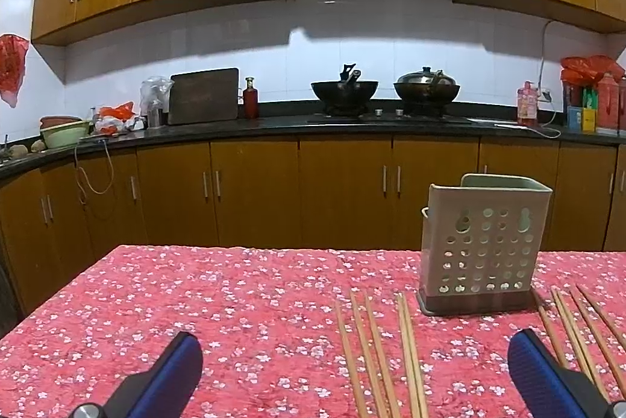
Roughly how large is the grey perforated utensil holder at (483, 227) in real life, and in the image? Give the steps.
Actual span ~ 15.9 cm
Edge pixels: (481, 313), (488, 174)
Span in the image = sqrt((488 - 481)**2 + (313 - 174)**2) = 139 px
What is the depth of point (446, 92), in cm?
162.2
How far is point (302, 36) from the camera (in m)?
1.834
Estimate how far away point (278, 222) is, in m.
1.566
